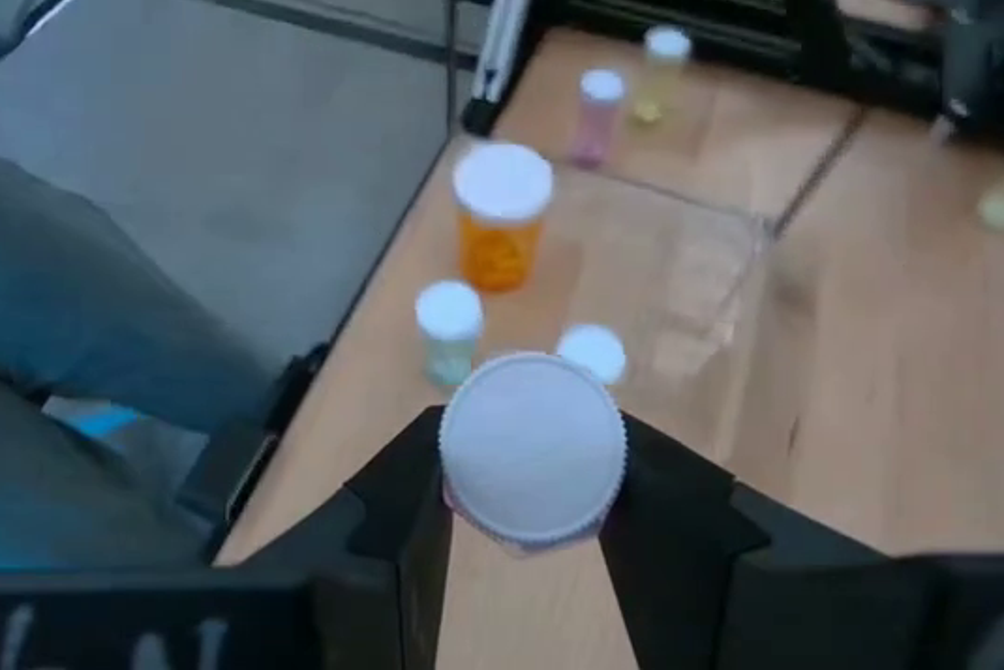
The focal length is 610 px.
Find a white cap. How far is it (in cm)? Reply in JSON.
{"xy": [532, 449], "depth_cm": 8.3}
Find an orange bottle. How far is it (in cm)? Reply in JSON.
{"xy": [503, 216], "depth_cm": 26.7}
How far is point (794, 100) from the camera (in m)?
0.460
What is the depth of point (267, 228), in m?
1.346
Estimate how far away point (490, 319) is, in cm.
31.6
